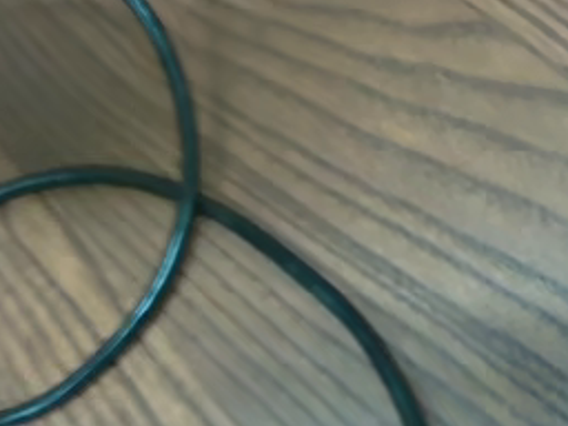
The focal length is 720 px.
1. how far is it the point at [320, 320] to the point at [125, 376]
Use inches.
Around 2.1 in.
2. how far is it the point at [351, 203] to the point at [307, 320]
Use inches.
Around 1.3 in.
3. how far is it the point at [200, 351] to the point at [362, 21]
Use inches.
Around 4.0 in.
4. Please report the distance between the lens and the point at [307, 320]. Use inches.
Estimated at 7.0 in.
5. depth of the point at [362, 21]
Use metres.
About 0.205 m.
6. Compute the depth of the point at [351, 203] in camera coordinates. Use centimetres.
18.6 cm or so.
